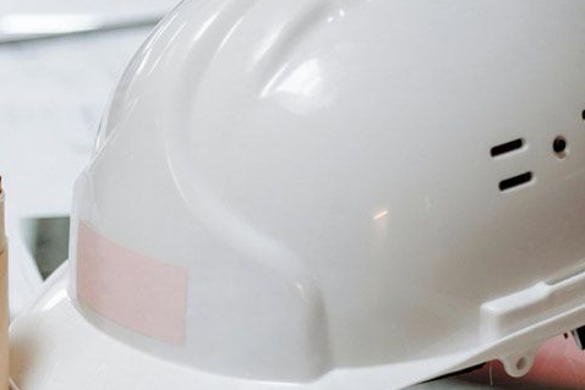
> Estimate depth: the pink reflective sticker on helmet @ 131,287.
~85 centimeters
